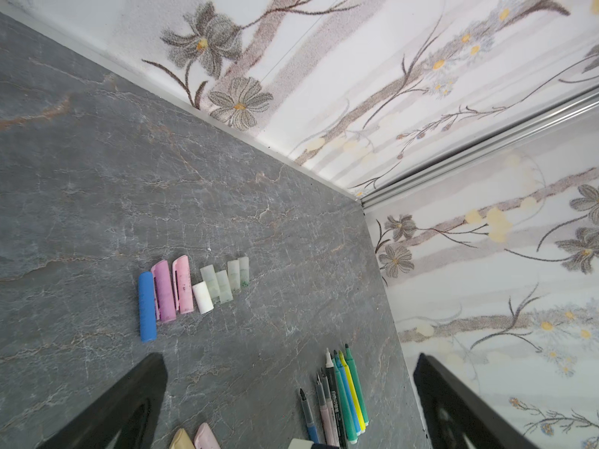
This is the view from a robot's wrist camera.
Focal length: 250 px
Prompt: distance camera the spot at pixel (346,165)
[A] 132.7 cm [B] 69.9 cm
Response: [B] 69.9 cm

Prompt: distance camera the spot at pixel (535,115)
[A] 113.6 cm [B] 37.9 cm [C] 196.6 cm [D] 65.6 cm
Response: [D] 65.6 cm

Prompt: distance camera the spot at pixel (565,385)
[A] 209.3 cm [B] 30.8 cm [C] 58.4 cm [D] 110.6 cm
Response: [C] 58.4 cm

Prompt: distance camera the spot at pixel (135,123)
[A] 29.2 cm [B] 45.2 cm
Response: [A] 29.2 cm

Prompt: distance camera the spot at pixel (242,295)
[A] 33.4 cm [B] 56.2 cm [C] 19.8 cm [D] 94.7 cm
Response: [A] 33.4 cm

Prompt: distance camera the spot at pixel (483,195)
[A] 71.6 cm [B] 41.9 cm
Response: [A] 71.6 cm

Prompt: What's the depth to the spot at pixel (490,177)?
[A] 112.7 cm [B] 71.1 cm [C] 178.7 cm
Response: [B] 71.1 cm

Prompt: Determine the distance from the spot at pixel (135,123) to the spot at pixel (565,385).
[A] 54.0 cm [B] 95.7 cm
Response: [B] 95.7 cm

